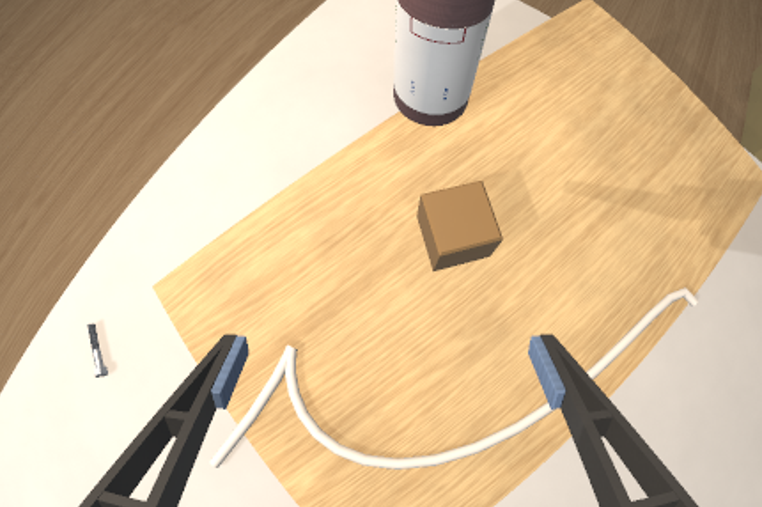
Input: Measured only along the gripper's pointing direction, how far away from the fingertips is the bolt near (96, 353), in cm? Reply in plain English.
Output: The forward offset of the bolt near (96, 353) from the gripper's fingertips along the approach axis is 11.1 centimeters.
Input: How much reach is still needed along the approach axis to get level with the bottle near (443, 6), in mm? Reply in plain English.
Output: The approach depth from the fingertips to the bottle near (443, 6) is about 140 millimeters.
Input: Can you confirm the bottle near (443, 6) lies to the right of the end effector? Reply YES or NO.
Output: YES.
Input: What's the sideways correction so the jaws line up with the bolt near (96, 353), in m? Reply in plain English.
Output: Compared with the fingertips, the bolt near (96, 353) sits off to the side by 0.188 meters left.
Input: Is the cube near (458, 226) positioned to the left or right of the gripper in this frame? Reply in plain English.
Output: Relative to the end effector, the cube near (458, 226) falls on the right.
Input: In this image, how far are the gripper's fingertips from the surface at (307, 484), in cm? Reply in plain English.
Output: From the fingertips, the distance to the surface at (307, 484) comes to 17.8 centimeters.
